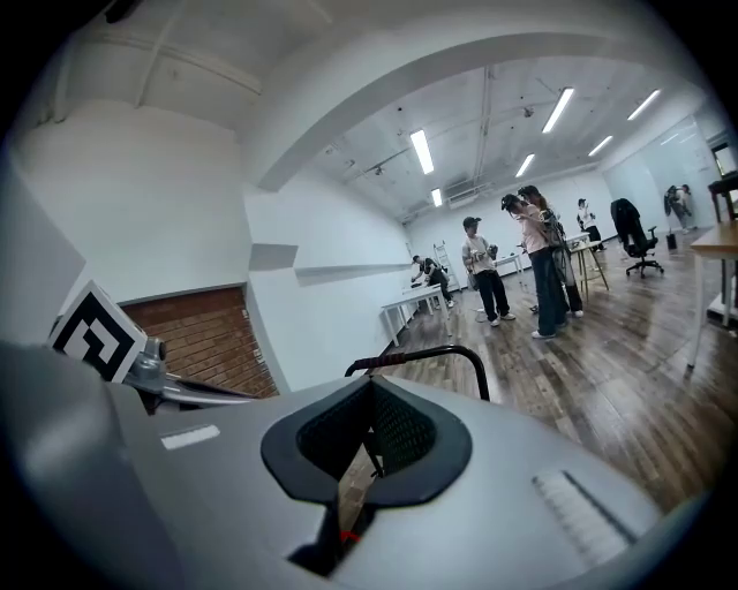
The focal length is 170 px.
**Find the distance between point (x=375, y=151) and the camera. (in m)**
2.30

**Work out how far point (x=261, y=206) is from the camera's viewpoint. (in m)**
1.08

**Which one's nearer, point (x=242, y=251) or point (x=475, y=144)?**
point (x=242, y=251)

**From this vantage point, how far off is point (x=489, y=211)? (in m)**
4.38

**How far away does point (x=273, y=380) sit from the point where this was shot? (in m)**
1.13

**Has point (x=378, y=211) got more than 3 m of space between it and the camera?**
Yep

